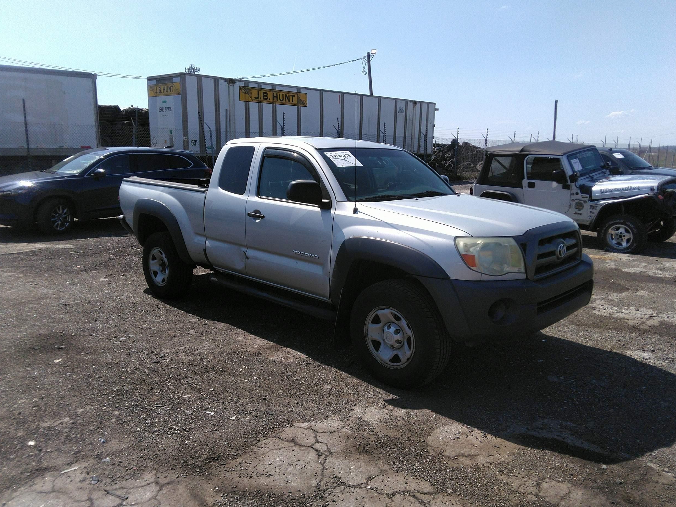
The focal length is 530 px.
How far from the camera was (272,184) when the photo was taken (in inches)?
199

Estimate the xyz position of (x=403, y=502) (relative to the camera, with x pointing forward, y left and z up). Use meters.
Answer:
(2.77, -0.34, -1.29)

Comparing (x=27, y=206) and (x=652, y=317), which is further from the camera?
(x=27, y=206)

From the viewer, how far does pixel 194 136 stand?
18.0 metres

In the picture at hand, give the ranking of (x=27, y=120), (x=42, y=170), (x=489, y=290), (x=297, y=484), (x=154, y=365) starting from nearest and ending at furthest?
(x=297, y=484)
(x=489, y=290)
(x=154, y=365)
(x=42, y=170)
(x=27, y=120)

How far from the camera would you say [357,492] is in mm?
2851

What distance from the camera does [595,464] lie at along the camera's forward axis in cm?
311

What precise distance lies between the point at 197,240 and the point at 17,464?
2.98m

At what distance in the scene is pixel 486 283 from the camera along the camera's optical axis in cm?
361

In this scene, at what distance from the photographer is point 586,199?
9.43 metres

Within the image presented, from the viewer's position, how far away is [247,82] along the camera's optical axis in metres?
18.9

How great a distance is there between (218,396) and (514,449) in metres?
2.09

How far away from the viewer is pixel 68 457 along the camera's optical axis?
317 centimetres

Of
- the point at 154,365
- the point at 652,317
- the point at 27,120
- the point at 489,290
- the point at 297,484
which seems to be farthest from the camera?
the point at 27,120

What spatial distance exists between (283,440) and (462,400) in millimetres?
1391

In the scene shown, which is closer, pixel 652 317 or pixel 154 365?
pixel 154 365

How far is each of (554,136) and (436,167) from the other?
8423 mm

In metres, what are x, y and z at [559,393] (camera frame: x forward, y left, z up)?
(4.04, -1.68, -1.06)

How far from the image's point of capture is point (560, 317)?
3965 millimetres

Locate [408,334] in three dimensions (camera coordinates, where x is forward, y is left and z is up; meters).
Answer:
(3.91, -0.52, -0.60)

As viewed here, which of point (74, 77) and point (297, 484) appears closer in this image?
point (297, 484)

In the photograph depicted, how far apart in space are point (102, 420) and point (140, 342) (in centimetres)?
150

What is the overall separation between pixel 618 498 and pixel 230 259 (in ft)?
12.5
